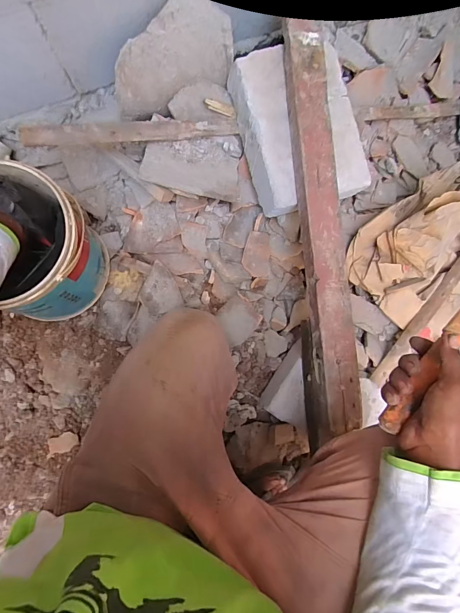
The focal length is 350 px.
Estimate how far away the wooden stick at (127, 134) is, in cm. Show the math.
Edge pixels: (19, 137), (238, 127)
True span ≈ 36.2 cm
Apparent span = √((238 - 19)² + (137 - 127)²) = 219 px
Distance = focal length × true span / apparent span = 350 × 36.2 / 219 = 57.9 cm
